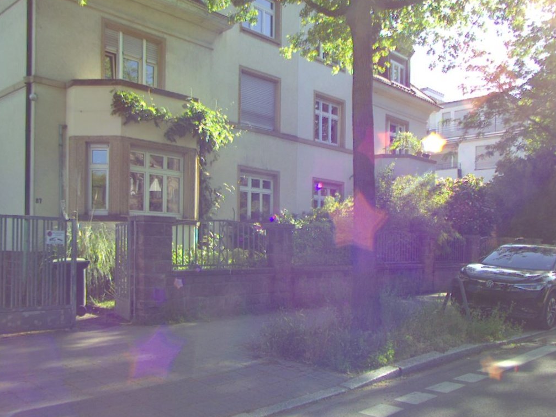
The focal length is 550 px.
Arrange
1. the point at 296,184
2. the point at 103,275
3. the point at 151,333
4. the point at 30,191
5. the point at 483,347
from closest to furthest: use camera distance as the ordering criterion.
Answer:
the point at 151,333 → the point at 483,347 → the point at 103,275 → the point at 30,191 → the point at 296,184

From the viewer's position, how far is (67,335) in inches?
292

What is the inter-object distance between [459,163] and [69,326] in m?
40.4

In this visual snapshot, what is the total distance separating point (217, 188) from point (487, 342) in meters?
9.96

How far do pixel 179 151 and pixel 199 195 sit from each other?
66.0 inches

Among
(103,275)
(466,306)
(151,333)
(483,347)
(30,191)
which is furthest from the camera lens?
(30,191)

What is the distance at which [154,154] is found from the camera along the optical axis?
1542 centimetres

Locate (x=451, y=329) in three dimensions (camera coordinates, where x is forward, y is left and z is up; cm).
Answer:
(932, -283, -193)

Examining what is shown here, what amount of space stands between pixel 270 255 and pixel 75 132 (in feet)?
18.7

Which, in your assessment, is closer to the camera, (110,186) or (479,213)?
(110,186)

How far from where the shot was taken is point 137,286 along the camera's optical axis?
9133 mm

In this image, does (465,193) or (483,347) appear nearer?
(483,347)

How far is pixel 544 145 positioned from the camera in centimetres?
3505

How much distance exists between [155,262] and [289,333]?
2869 millimetres

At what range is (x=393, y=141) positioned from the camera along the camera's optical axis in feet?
79.5

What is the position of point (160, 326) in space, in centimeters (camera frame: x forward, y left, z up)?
(863, 191, -183)

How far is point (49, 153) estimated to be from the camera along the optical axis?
12.9 m

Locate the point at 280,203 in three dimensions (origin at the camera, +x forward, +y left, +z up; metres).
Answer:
(19.44, -0.03, 0.17)

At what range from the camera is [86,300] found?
34.0 ft

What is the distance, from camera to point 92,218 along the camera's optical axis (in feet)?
42.4

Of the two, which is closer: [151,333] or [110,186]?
[151,333]

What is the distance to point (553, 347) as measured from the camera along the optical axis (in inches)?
357

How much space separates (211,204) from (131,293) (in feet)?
24.8
